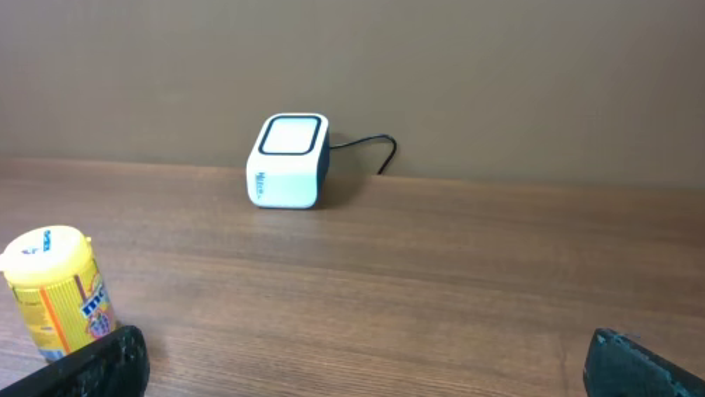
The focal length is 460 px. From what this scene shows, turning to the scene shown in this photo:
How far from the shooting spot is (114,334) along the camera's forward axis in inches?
3.47

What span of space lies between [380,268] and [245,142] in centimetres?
35.3

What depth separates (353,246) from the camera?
48.9cm

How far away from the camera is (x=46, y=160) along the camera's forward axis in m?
0.779

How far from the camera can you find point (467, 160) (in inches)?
25.07

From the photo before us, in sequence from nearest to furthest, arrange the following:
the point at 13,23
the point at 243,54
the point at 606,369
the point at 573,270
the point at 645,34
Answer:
the point at 606,369
the point at 573,270
the point at 645,34
the point at 243,54
the point at 13,23

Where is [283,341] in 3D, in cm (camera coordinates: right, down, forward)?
(-5.4, 11.4, 36.8)

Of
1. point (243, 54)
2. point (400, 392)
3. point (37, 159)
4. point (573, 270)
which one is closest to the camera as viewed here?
point (400, 392)

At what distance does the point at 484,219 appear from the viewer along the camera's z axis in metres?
0.528

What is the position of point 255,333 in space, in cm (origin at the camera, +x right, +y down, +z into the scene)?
(-7.9, 11.0, 38.0)

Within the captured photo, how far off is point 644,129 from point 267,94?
0.511 m

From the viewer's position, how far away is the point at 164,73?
68.3 cm

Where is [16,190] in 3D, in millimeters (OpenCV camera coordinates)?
(-491, -13, 675)

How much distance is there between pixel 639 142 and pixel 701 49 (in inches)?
4.91

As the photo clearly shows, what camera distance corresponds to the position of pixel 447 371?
333 millimetres

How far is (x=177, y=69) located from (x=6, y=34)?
0.292 m

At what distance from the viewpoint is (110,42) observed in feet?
2.231

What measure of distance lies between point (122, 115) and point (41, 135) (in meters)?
0.176

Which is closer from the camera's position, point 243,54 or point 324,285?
point 324,285

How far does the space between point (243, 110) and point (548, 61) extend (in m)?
0.430

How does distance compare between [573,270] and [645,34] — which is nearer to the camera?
[573,270]

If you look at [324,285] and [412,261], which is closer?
[324,285]

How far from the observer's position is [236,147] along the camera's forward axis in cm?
71.3
